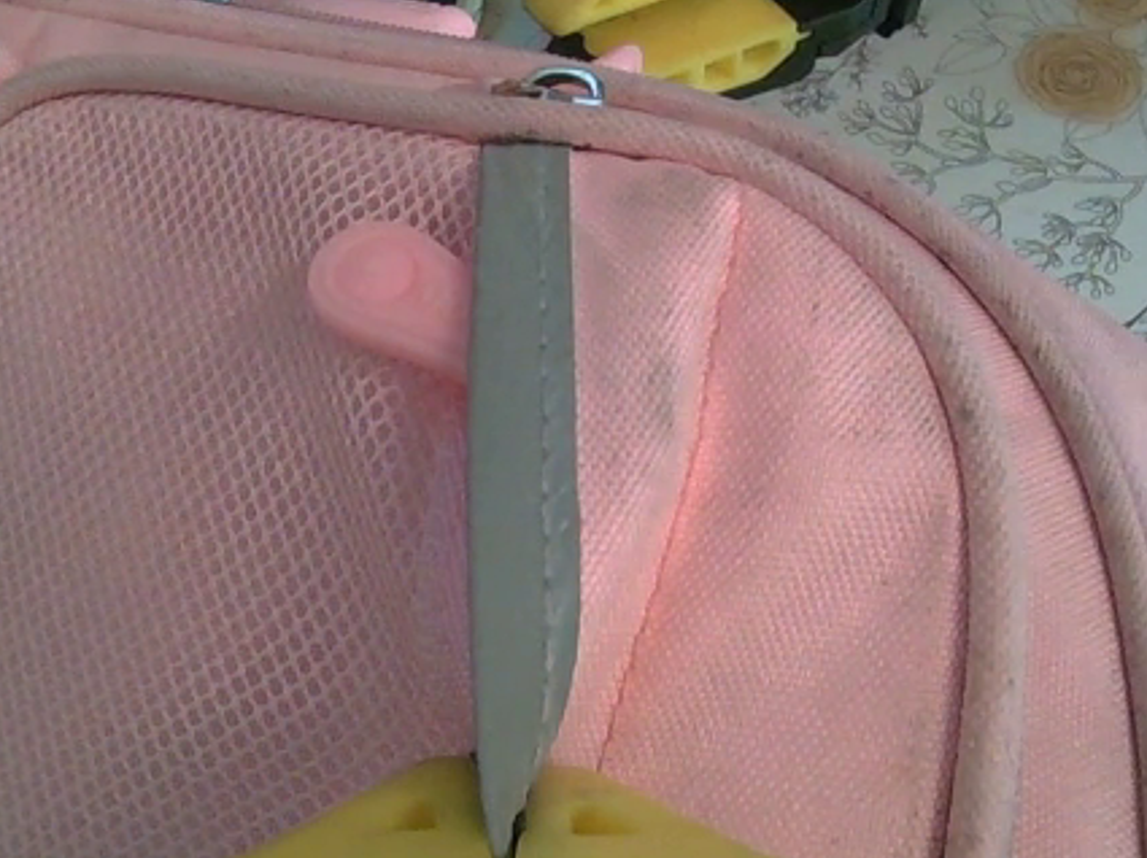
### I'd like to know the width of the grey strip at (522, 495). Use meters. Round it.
0.01m.

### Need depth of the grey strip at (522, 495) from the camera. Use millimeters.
99mm.

